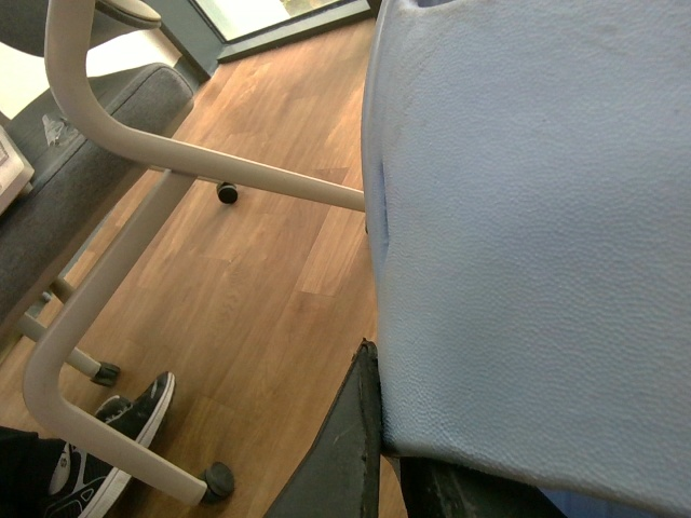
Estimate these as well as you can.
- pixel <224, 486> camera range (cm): 64
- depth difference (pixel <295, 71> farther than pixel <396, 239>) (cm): 108
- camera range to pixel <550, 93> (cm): 6
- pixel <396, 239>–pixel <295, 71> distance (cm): 120
